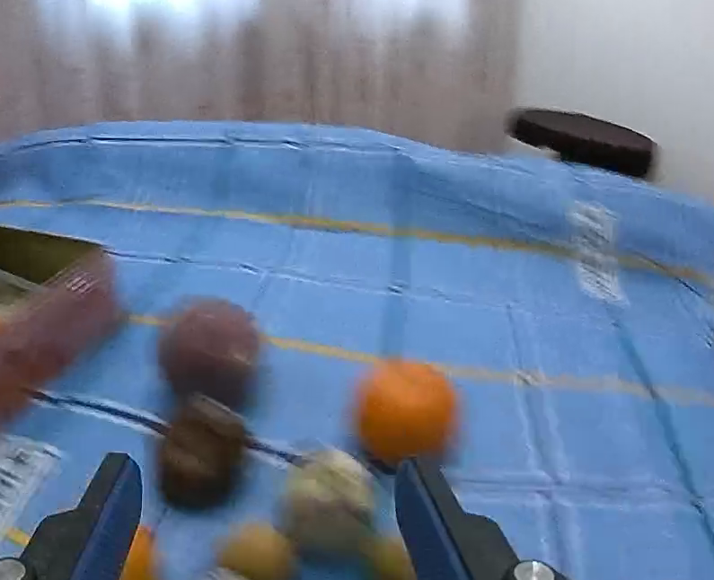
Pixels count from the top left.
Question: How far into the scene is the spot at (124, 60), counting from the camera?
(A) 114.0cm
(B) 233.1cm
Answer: A

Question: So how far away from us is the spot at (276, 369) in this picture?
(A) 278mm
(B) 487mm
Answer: A

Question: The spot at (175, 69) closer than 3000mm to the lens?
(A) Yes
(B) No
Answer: A

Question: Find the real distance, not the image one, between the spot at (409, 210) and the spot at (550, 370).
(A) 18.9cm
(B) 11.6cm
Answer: A

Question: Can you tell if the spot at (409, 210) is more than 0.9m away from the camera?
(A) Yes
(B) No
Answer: B

